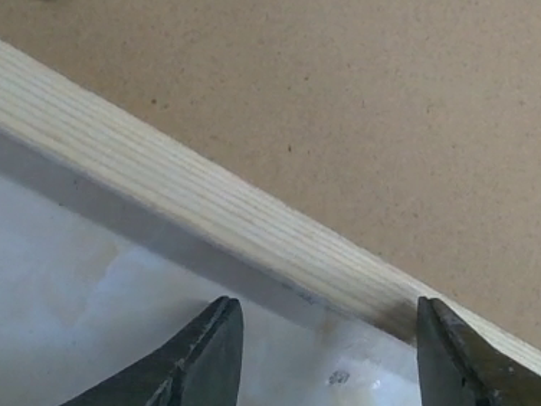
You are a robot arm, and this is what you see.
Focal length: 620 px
### Depth order question: does point 466,399 come after point 202,172 going away from the camera?
No

### Identify the one closer to the camera: point 184,360 or point 192,248.
Point 184,360

### Can you tell how much farther the camera is from point 115,94 than from point 161,392?
54 millimeters

